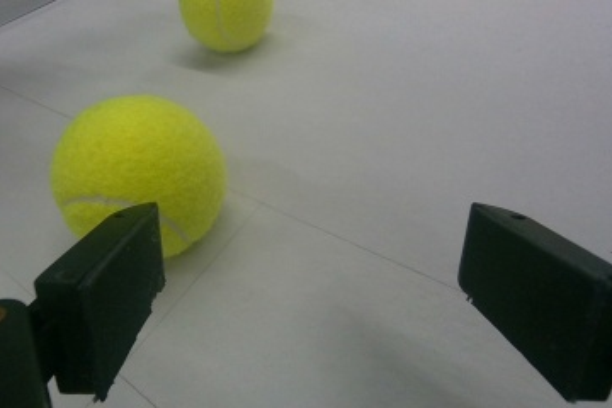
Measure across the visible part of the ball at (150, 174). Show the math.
Real span ≈ 6.3 cm
Edges: (55, 152), (226, 192)
Span in the image = √((226 - 55)² + (192 - 152)²) = 176 px
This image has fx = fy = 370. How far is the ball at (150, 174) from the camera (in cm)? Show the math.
Distance = focal length × real span / span in the image = 370 × 6.3 / 176 = 13.2 cm
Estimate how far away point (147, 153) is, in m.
0.13
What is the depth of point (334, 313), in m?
0.14
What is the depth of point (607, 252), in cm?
14.2
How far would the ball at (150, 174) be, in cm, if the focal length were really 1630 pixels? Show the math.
Distance = focal length × real span / span in the image = 1630 × 6.3 / 176 = 58.3 cm
